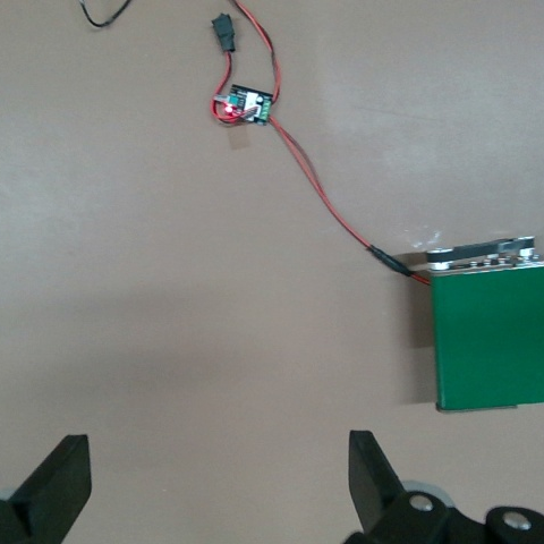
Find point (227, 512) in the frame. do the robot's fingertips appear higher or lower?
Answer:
higher
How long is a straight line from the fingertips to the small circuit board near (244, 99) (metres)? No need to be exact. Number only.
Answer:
0.42
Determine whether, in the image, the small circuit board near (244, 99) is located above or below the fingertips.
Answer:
above
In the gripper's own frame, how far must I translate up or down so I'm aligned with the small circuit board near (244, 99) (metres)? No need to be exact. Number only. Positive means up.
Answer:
0.23
